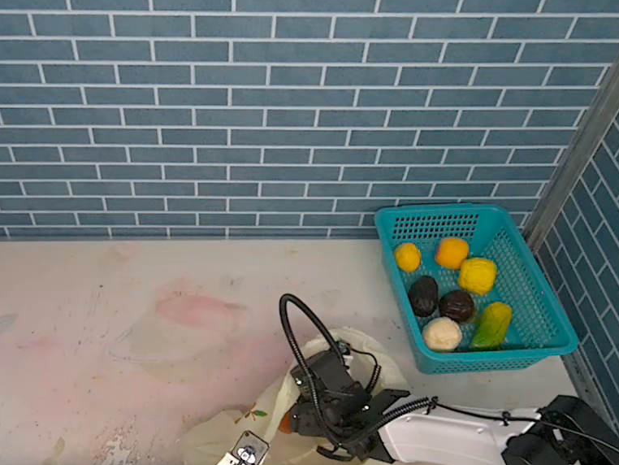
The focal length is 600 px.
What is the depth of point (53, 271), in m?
1.193
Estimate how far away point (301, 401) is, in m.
0.868
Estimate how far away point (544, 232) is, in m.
1.244
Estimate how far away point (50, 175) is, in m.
1.152
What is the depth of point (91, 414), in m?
0.990
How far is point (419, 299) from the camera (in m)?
1.086
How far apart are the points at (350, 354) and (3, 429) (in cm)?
56.6
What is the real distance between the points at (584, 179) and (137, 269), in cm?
86.7
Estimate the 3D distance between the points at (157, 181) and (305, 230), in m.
0.328
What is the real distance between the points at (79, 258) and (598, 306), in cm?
98.5
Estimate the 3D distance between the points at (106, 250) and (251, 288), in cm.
31.7
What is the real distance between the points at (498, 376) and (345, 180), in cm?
45.3
